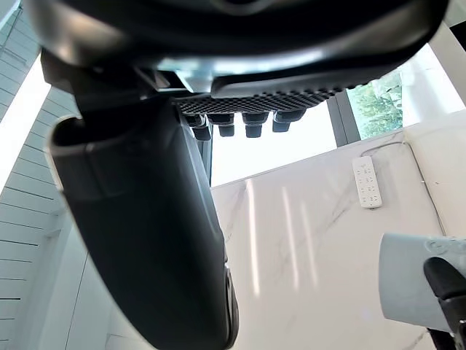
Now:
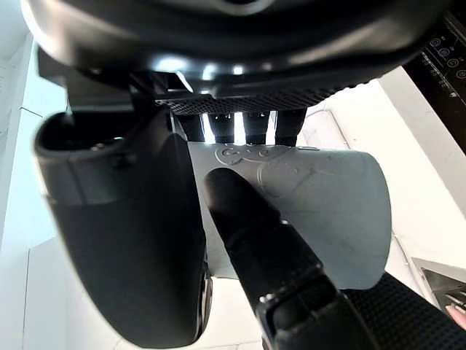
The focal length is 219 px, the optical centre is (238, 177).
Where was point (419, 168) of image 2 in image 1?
out of view
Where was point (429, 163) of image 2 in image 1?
out of view
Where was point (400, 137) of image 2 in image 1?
out of view
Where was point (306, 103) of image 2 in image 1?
on the gripper
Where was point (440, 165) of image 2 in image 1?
out of view
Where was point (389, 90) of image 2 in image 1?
out of view
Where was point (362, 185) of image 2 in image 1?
out of view
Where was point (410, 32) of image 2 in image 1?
on the gripper
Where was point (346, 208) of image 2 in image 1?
out of view
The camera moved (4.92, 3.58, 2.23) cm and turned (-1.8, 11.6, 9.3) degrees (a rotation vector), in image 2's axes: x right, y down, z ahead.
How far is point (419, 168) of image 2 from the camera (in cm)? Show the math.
In image 1: out of view, so can't triangulate
Estimated depth ≈ 36.6 cm
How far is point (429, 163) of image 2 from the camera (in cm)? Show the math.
In image 1: out of view, so can't triangulate
Estimated depth ≈ 32.2 cm
